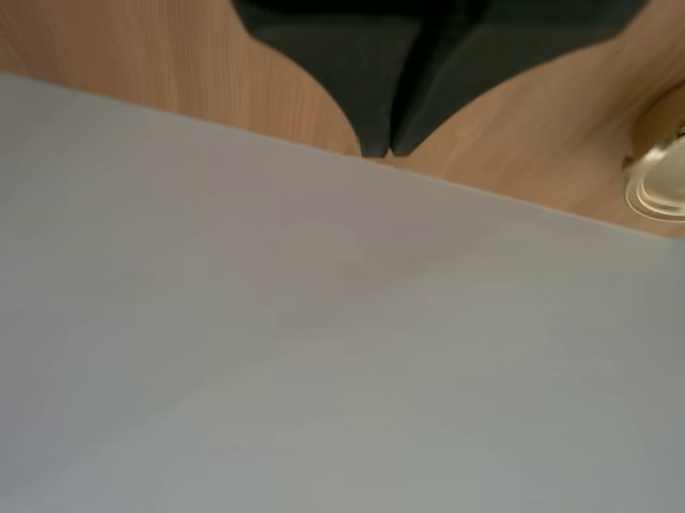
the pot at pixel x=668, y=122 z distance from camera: 0.378 metres
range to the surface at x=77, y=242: 0.409 metres
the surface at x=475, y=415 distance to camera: 0.429 metres
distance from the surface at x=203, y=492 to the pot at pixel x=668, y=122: 0.526 metres
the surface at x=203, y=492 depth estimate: 0.342 metres
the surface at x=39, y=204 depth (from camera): 0.416 metres
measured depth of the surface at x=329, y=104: 0.448 metres
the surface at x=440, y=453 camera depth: 0.402 metres
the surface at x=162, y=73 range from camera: 0.435 metres
